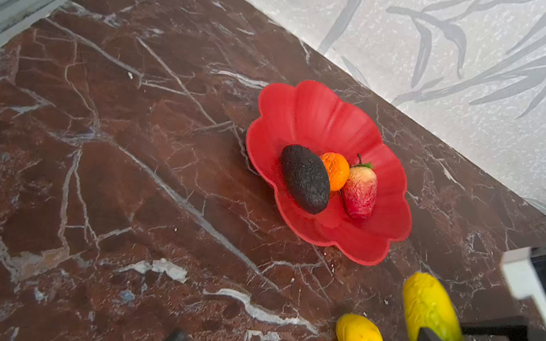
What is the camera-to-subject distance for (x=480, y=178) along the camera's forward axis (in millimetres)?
679

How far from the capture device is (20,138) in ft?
0.931

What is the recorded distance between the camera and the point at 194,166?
346mm

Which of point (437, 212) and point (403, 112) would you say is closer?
point (437, 212)

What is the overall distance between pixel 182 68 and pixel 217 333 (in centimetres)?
30.1

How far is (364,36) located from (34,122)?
54.3 centimetres

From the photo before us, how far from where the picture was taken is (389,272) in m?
0.401

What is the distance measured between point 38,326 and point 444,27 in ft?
2.255

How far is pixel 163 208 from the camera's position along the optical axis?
1.011 feet

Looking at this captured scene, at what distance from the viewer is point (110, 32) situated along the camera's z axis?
1.265 feet

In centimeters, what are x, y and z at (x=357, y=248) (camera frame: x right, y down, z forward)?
(10.3, 8.7, 35.1)

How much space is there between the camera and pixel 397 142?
1.898 ft

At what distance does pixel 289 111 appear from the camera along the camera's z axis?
42.3 centimetres

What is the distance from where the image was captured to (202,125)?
0.380 m

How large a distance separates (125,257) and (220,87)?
0.241 meters

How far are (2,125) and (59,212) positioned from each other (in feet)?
0.289

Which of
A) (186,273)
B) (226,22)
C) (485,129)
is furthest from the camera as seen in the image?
(485,129)

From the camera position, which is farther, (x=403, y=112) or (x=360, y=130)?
(x=403, y=112)

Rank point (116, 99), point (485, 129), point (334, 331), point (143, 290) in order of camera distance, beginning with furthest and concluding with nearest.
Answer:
1. point (485, 129)
2. point (116, 99)
3. point (334, 331)
4. point (143, 290)

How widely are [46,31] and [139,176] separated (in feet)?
0.594

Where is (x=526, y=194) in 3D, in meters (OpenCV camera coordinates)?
(0.713, 0.064, 0.777)

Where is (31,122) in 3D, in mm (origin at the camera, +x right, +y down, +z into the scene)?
(-214, -40, 295)

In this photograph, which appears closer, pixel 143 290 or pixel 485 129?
pixel 143 290
